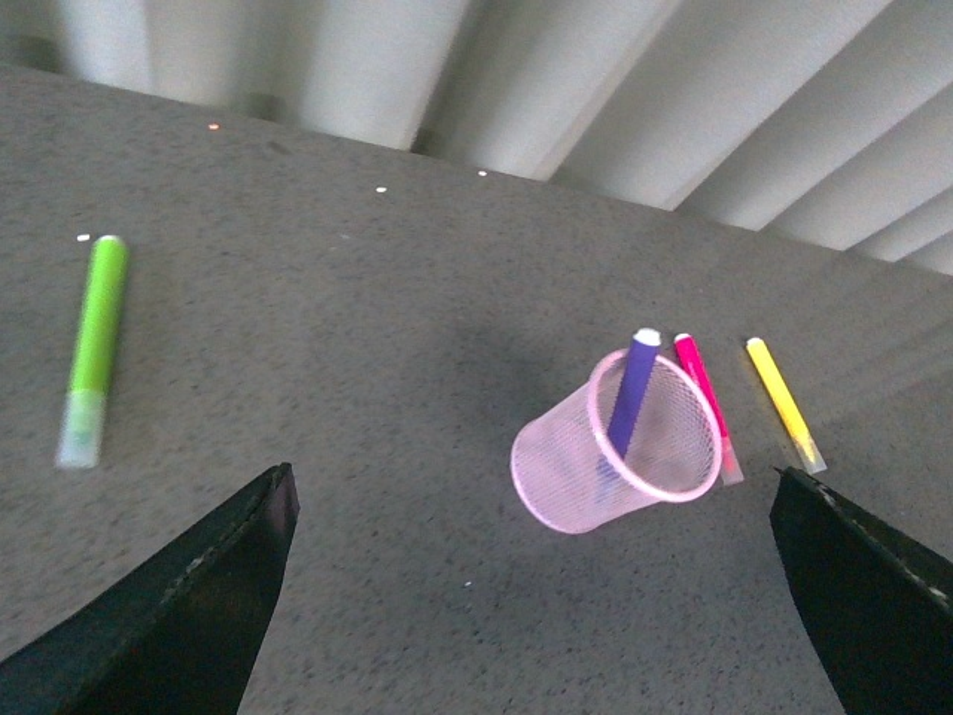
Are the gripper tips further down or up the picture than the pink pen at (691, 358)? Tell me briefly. In the picture, the gripper tips appear further down.
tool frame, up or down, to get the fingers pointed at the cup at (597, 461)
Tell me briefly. It's down in the gripper's frame.
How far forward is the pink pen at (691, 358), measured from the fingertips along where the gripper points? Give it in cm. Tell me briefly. 36.4 cm from the fingertips.
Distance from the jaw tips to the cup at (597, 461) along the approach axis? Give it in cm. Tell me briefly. Around 16.5 cm to go.
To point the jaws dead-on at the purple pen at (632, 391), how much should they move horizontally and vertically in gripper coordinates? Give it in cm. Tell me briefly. Move the gripper 8.1 cm right and 11.3 cm down.
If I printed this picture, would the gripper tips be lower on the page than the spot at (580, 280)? Yes.
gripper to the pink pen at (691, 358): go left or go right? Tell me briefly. That's right.
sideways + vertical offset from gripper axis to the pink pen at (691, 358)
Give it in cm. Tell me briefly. Move the gripper 17.6 cm right and 17.8 cm down.
